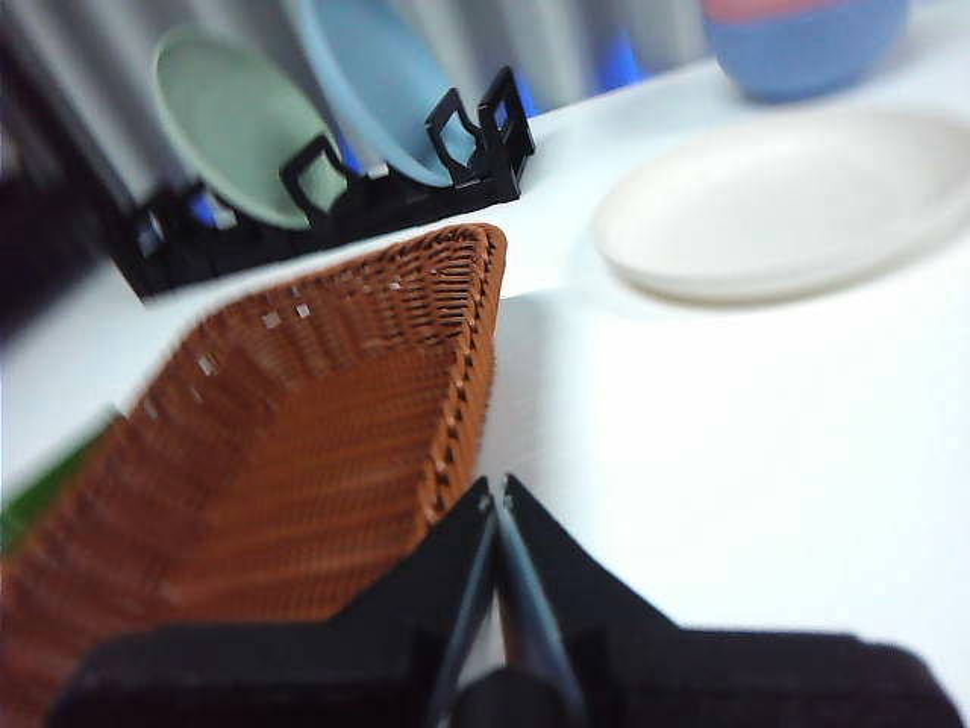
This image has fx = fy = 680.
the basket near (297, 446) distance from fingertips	26.5 cm
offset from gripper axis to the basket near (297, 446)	10.7 cm to the left / 10.2 cm down
